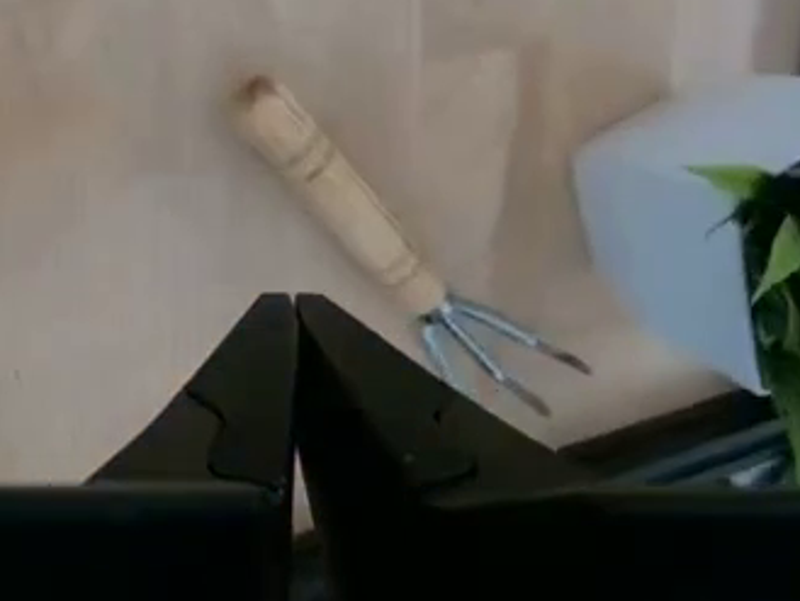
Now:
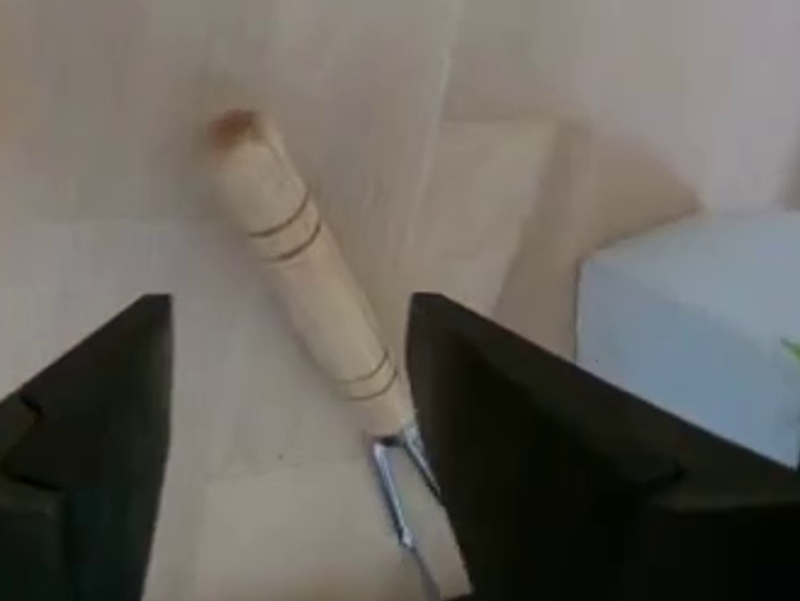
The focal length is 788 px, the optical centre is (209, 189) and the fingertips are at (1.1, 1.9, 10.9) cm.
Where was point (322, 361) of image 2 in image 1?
[356, 256]
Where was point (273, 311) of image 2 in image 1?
[310, 220]
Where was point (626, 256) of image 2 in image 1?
[605, 147]
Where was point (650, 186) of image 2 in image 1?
[616, 83]
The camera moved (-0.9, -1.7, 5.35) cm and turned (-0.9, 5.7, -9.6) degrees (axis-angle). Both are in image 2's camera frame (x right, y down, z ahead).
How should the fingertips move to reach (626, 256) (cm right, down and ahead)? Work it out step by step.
Same point in image 1: (605, 147)
Lens distortion: small
With the camera's turn undone = (605, 147) rotated by (0.9, -5.7, 9.6) degrees = (514, 194)
Parallax in x = 514 - 626 = -112 px
Pixels from centre = 514 - 209 = 305 px
Depth = (focal length * move right - pixels from centre * move ahead) / parallax = (788 * (-0.9) - 305 * 5.35) / (-112) = (-709.2 - 1631.75) / (-112) = -2340.95 / (-112) = 20.9 cm
Right of the camera = (x - centre x) * depth / focal length = (626 - 209) * 20.9 / 788 = 11.1 cm
Down from the camera = (y - centre y) * depth / focal length = (256 - 189) * 20.9 / 788 = 1.8 cm
Offset = (right, down, depth) - fingertips = (11.1, 1.8, 20.9) - (1.1, 1.9, 10.9) = (10.0, -0.1, 10.0) cm
Between the fingers? no
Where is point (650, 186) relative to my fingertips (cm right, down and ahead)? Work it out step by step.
Same point in image 1: (616, 83)
Lens distortion: small
With the camera's turn undone = (616, 83) rotated by (0.9, -5.7, 9.6) degrees = (534, 136)
Parallax in x = 534 - 650 = -116 px
Pixels from centre = 534 - 209 = 325 px
Depth = (focal length * move right - pixels from centre * move ahead) / parallax = (788 * (-0.9) - 325 * 5.35) / (-116) = (-709.2 - 1738.75) / (-116) = -2447.95 / (-116) = 21.1 cm
Right of the camera = (x - centre x) * depth / focal length = (650 - 209) * 21.1 / 788 = 11.8 cm
Down from the camera = (y - centre y) * depth / focal length = (186 - 189) * 21.1 / 788 = -0.1 cm
Offset = (right, down, depth) - fingertips = (11.8, -0.1, 21.1) - (1.1, 1.9, 10.9) = (10.7, -2.0, 10.2) cm
Between the fingers? no
